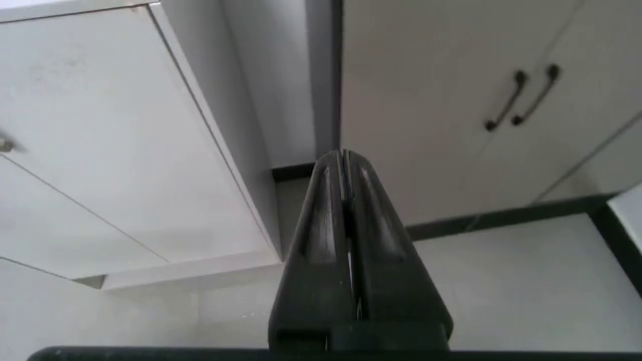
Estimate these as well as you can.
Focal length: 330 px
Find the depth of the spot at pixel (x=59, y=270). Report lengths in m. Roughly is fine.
Approximately 0.88 metres.
